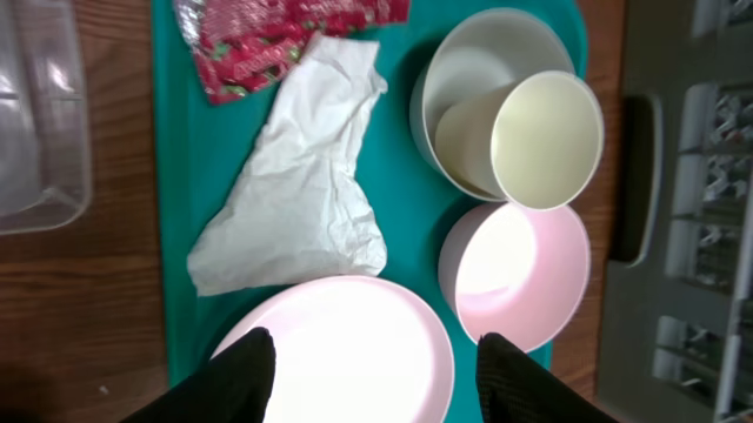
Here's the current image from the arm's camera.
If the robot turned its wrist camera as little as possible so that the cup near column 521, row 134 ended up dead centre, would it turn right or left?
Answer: right
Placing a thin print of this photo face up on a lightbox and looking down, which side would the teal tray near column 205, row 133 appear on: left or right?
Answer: left
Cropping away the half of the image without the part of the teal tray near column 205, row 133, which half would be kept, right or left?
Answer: left
